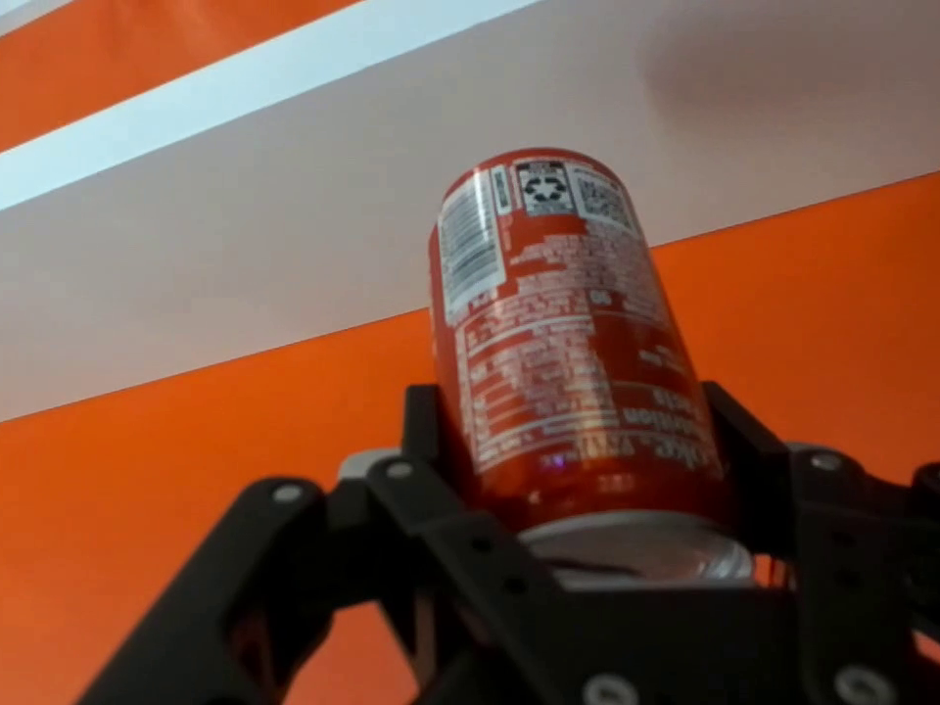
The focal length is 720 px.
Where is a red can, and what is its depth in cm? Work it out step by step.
Pixel: (552, 324)
Endpoints: (449, 421), (686, 347)
Apparent size = √((686 − 449)² + (421 − 347)²) = 248 px
Physical size ≈ 5.2 cm
Distance = focal length × physical size ÷ apparent size = 720 × 5.2 ÷ 248 = 15.1 cm
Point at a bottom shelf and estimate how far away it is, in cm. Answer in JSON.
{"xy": [190, 263], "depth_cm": 32.9}
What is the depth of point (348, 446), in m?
0.415
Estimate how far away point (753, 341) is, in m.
0.358
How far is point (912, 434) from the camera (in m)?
0.321
